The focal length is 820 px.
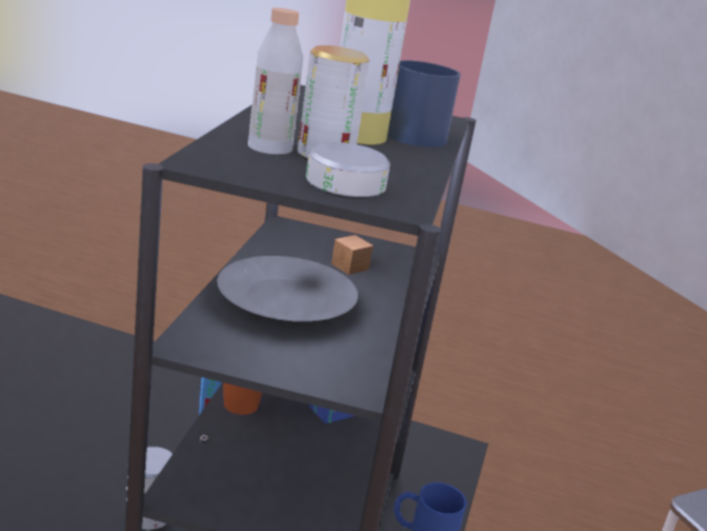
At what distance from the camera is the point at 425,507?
51.22 inches

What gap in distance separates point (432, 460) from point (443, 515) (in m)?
0.285

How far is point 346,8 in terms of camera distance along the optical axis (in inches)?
38.82

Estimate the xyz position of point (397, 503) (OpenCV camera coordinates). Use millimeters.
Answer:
(72, 390, 1355)

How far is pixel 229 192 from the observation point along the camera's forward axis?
830mm

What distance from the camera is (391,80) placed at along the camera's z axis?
1011 millimetres

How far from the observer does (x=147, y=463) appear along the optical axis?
1.282m

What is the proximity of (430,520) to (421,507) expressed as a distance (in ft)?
0.084

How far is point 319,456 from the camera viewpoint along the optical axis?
116.3cm

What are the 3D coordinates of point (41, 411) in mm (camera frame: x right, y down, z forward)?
(-577, 269, 1534)

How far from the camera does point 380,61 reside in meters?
0.987

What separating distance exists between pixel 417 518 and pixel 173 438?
0.483m

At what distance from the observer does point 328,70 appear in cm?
88.1

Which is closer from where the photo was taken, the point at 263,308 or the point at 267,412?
the point at 263,308

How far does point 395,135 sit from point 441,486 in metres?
0.614

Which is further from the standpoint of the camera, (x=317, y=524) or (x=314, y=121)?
(x=317, y=524)

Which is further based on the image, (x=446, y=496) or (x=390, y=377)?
(x=446, y=496)
